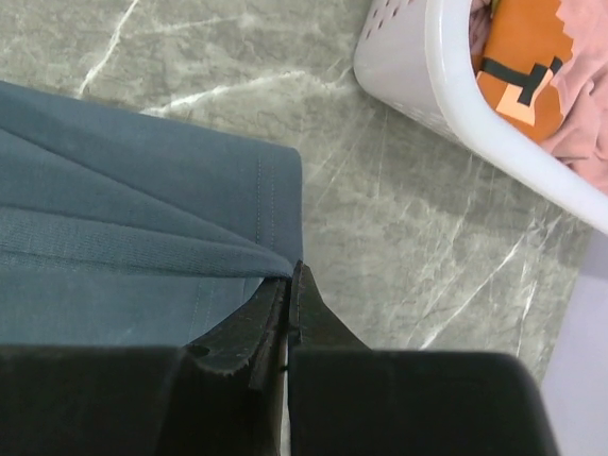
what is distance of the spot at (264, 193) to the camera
It's roughly 7.9 in from the lens.
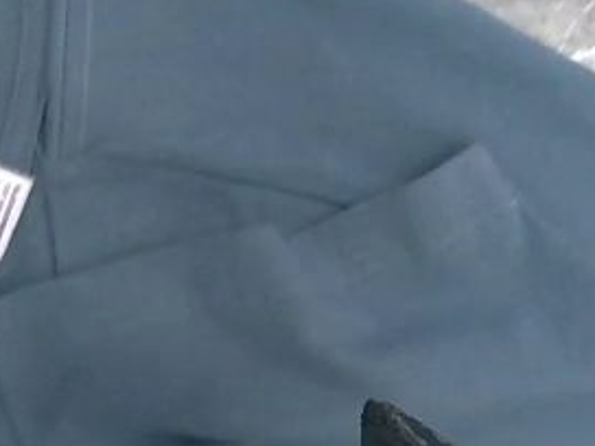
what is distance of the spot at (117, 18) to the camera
It's roughly 10.4 in from the lens.
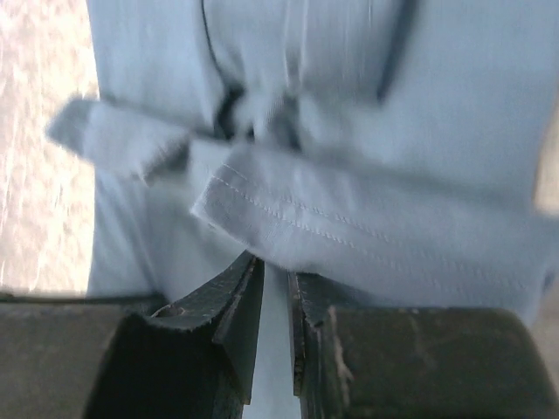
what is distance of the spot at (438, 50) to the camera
It's roughly 4.2 in from the lens.
